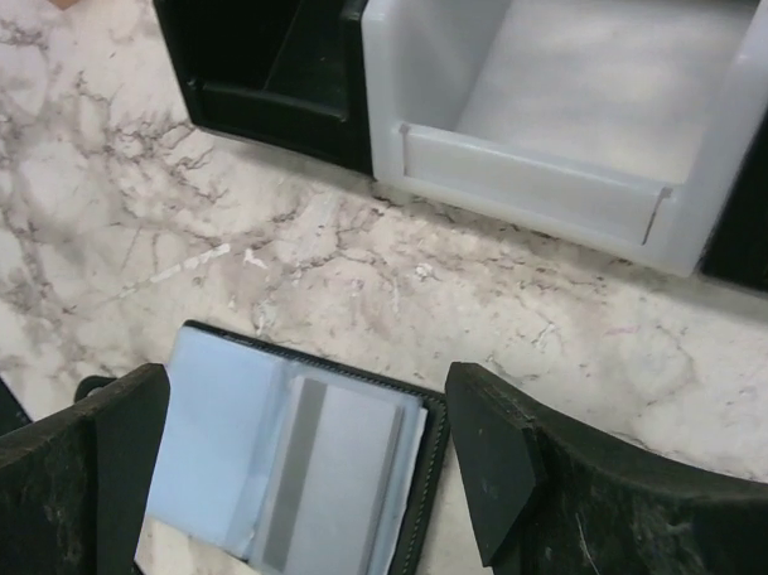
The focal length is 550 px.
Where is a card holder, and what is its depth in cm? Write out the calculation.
Location: (296, 472)
Opposite edges: (262, 572), (324, 359)
Span in pixels = sqrt((324 - 262)**2 + (572 - 359)**2) = 222 px
Actual span ~ 10.0 cm
Distance from the camera = focal length * actual span / span in pixels = 550 * 10.0 / 222 = 24.8 cm
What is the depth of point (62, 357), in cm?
36.1
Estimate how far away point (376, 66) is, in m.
0.195
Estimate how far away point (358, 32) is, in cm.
19.0
